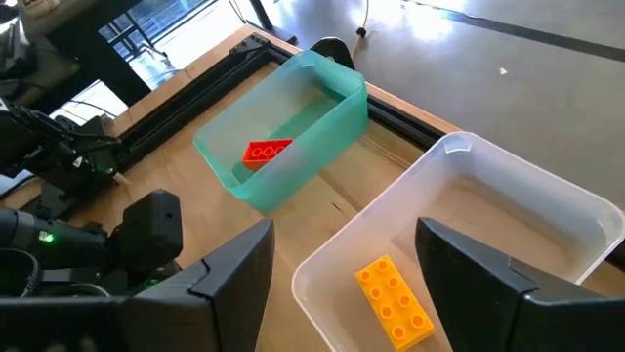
To bring the tool in line with the yellow-orange block, nudge it right.
Moving straight along its axis, the tool tip reaches the level of the teal bin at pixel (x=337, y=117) after 24.0cm.
For the arm to point straight at the yellow-orange block, its up/down shift in the gripper's own frame is 11.5cm down.
